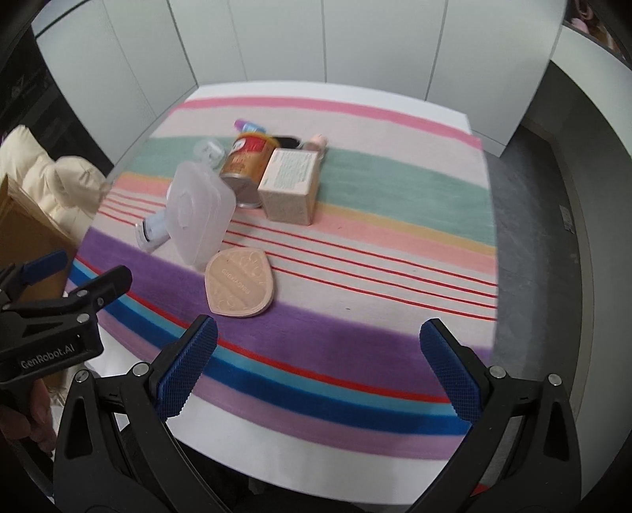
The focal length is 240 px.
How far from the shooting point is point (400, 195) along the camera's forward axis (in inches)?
9.74

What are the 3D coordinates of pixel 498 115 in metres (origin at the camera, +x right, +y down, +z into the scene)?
(0.775, -0.567, 0.700)

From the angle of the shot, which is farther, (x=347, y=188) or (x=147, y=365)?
(x=347, y=188)

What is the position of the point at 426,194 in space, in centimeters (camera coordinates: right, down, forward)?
(12.1, -6.0, 24.7)

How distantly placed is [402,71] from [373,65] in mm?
126

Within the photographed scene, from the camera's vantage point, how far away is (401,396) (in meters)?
0.165

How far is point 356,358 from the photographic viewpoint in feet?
0.601

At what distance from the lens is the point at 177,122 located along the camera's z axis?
34.5 centimetres

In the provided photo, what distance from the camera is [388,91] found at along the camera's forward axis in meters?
0.884

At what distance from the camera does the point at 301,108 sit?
0.325 m

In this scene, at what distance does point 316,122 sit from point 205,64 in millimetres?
1337

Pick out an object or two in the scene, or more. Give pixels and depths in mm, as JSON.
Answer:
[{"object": "orange tin", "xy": [248, 163], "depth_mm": 212}, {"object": "beige compact", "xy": [240, 283], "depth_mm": 198}, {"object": "cream carton", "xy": [290, 186], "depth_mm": 196}]

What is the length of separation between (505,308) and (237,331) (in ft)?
2.653

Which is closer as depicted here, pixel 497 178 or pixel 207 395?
pixel 207 395

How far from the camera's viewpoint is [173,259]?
0.230 meters

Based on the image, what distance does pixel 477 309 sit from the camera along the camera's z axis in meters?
0.190

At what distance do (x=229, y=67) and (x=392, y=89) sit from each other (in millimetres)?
890

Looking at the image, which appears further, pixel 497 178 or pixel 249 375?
pixel 497 178
